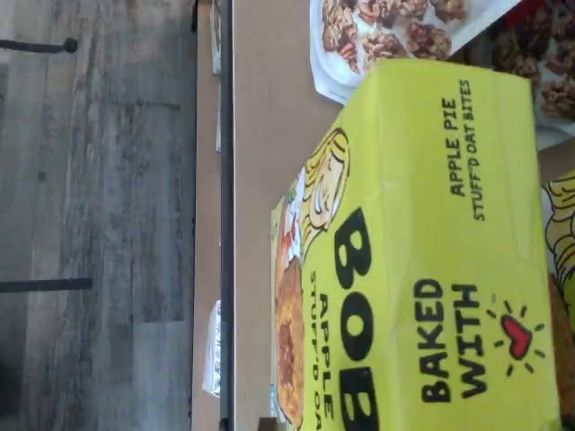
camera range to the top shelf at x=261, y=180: 29.9 cm
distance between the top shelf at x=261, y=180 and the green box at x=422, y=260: 18.7 cm
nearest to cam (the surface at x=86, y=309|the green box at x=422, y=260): The green box at x=422, y=260
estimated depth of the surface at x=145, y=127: 106.0 cm
